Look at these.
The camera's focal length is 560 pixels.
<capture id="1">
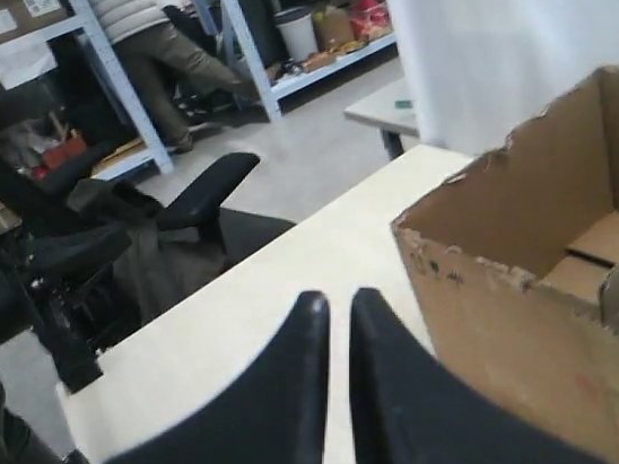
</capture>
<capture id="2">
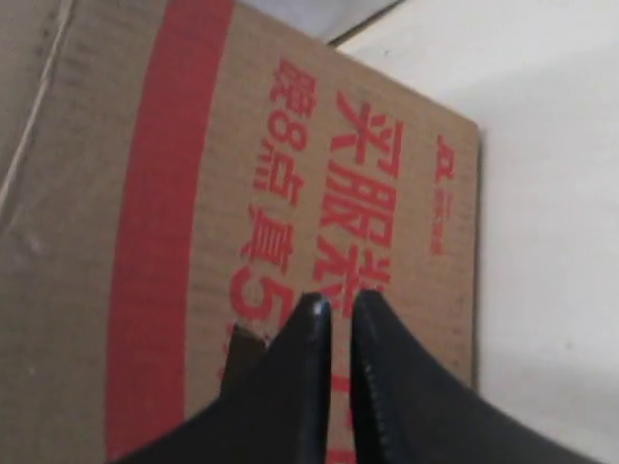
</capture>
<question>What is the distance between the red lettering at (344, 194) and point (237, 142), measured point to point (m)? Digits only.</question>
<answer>0.046</answer>
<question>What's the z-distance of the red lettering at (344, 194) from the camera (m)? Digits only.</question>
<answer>0.202</answer>
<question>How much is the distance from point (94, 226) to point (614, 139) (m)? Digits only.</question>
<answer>0.182</answer>
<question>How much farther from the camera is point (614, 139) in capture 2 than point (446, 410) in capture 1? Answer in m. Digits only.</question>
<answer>0.133</answer>
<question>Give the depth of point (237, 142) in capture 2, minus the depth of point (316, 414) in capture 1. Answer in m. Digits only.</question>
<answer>0.107</answer>
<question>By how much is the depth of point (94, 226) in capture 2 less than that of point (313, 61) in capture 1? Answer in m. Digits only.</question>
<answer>3.270</answer>
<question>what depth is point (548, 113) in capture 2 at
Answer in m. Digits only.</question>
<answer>0.231</answer>
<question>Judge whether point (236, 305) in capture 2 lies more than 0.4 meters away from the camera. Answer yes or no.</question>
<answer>No.</answer>
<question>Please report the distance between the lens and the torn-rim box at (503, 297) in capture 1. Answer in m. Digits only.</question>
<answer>0.363</answer>
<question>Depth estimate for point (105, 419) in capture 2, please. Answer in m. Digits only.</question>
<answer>0.146</answer>
